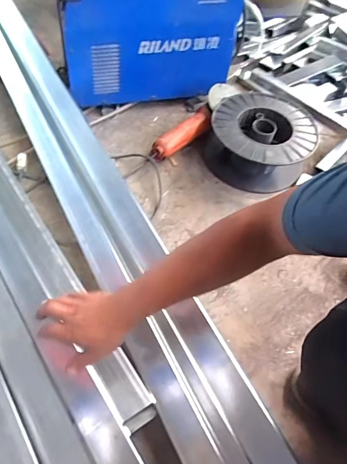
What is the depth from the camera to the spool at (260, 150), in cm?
92.7
